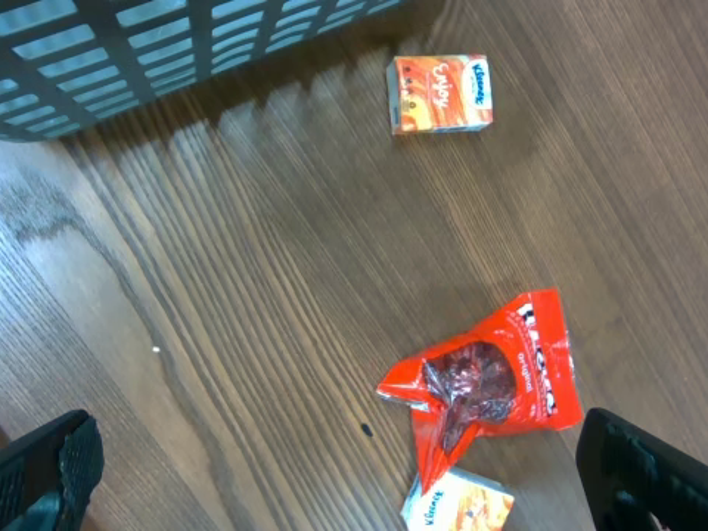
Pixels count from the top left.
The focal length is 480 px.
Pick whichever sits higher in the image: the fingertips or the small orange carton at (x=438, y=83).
The small orange carton at (x=438, y=83)

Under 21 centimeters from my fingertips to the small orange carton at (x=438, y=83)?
No

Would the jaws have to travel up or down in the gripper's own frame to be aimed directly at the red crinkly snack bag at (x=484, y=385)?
Down

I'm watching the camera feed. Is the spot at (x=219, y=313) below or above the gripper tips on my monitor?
Above

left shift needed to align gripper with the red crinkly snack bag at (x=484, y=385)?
No

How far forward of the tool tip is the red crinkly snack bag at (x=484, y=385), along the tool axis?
199 millimeters

